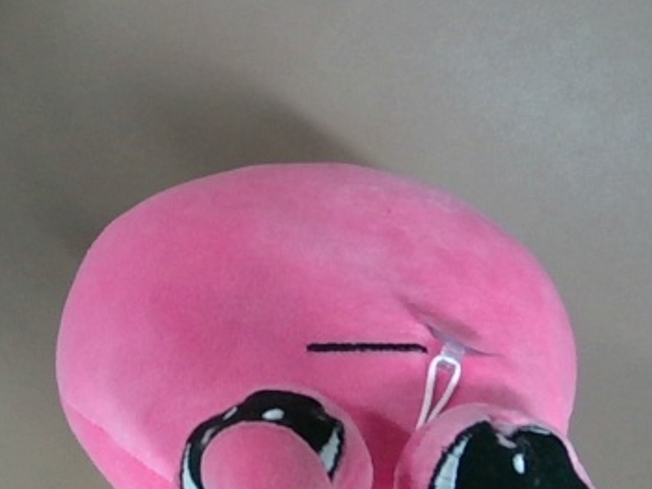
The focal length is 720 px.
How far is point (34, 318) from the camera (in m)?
0.560
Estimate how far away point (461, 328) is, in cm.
22.3
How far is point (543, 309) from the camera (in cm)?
25.7
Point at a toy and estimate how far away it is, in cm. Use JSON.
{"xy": [303, 350], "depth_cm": 20.9}
